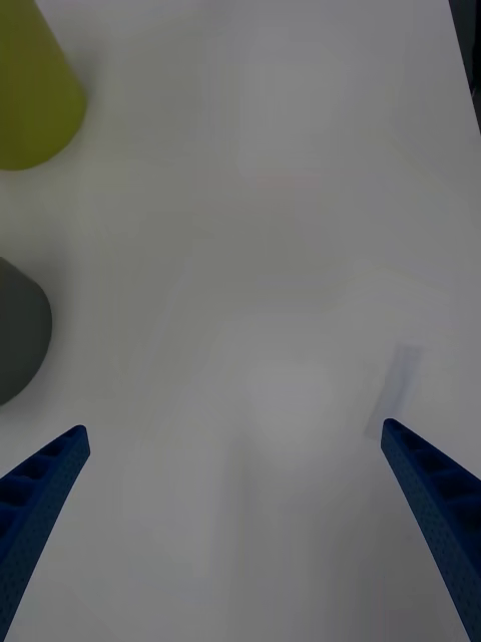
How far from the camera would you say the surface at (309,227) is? 15.5 in
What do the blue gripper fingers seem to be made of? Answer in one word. Plastic
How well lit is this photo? It is rather dim, with soft, dull lighting.
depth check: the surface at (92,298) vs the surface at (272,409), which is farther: the surface at (92,298)
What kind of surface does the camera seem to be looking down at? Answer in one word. Table
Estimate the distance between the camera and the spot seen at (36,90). 16.6 in
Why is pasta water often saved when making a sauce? Its starch helps thicken the sauce
